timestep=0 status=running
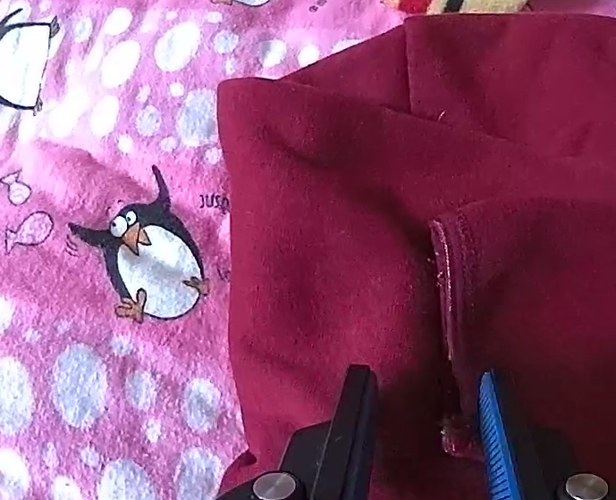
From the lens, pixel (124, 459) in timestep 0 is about 0.151m away.
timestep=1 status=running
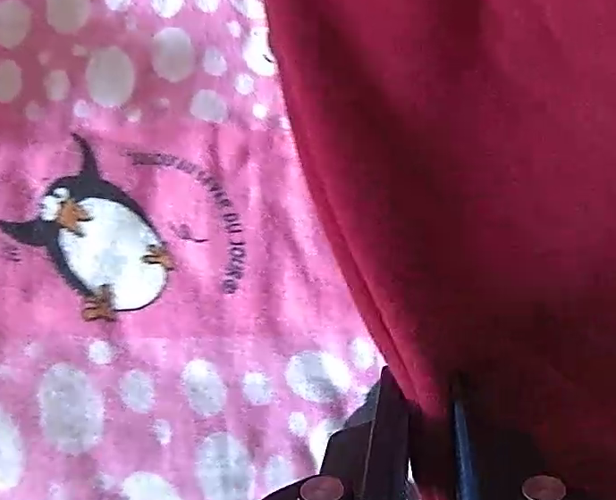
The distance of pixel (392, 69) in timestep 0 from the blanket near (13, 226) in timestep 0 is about 0.147m.
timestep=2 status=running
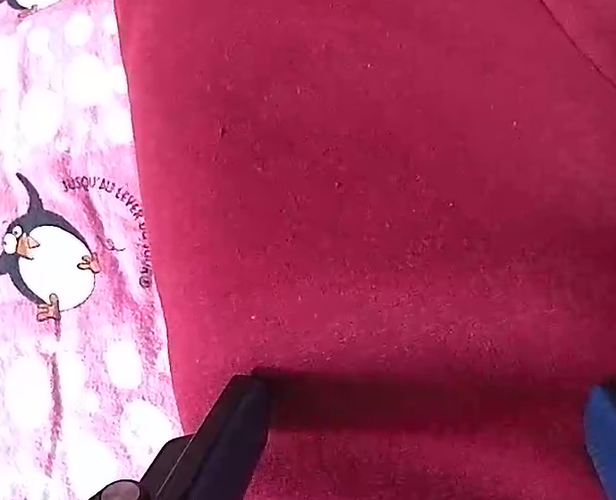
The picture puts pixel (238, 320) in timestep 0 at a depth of 0.156m.
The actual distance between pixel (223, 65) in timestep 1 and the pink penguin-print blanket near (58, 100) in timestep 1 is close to 0.061m.
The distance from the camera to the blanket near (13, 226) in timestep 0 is 0.180m.
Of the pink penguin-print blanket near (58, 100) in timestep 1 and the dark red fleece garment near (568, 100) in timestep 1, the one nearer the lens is the pink penguin-print blanket.
